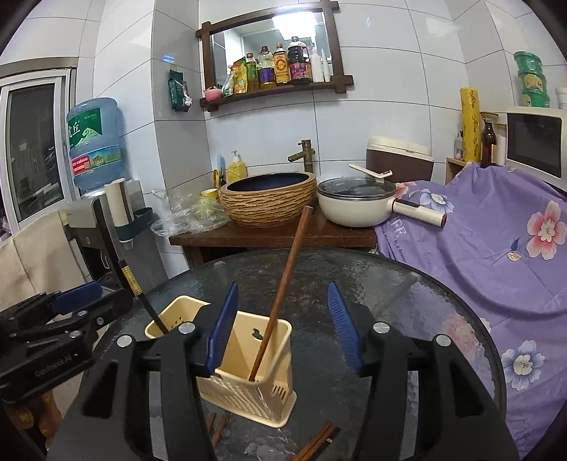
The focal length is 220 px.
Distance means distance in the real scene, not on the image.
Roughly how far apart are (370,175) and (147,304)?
758 millimetres

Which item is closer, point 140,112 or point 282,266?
point 282,266

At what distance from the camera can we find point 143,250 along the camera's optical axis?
867 millimetres

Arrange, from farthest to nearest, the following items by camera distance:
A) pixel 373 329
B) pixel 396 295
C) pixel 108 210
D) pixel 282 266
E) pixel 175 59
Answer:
pixel 175 59 > pixel 108 210 > pixel 282 266 > pixel 396 295 > pixel 373 329

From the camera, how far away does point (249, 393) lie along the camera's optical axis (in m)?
0.151

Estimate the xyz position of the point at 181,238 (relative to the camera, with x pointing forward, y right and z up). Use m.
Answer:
(0.825, -0.409, -0.033)

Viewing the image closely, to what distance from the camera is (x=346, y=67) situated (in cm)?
81.8

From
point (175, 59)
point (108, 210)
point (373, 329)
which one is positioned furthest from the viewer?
point (175, 59)

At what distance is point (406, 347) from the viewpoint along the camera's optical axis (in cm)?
6.9

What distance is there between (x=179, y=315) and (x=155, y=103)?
87.1cm

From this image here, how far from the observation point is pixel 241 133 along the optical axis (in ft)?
3.486

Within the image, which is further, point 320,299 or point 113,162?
point 113,162

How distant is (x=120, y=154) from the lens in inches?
29.36

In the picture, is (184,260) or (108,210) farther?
(184,260)

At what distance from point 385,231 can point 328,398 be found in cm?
56.2

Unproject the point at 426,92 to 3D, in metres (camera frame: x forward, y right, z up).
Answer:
(0.769, 0.713, 0.684)

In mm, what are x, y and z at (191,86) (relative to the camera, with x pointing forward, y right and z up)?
(898, -476, 749)

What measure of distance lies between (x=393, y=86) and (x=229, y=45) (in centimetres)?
88.9

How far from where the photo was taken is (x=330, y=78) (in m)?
0.818

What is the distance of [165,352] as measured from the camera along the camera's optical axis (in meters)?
0.065

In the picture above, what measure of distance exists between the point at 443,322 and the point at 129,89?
4.286ft

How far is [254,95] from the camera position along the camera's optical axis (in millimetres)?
918

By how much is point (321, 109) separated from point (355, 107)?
0.164m
